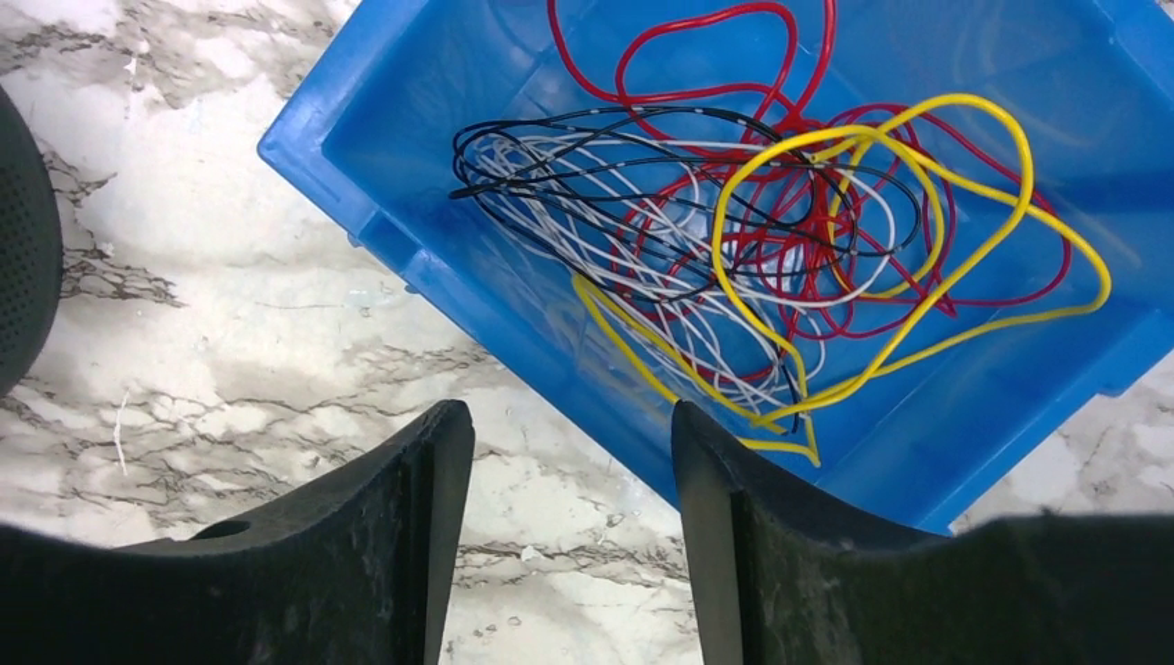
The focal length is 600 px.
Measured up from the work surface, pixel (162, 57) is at 0 cm.
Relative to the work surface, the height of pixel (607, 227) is 2 cm.
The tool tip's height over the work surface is 11 cm.
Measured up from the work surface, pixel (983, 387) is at 3 cm.
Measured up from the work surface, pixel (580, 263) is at 3 cm.
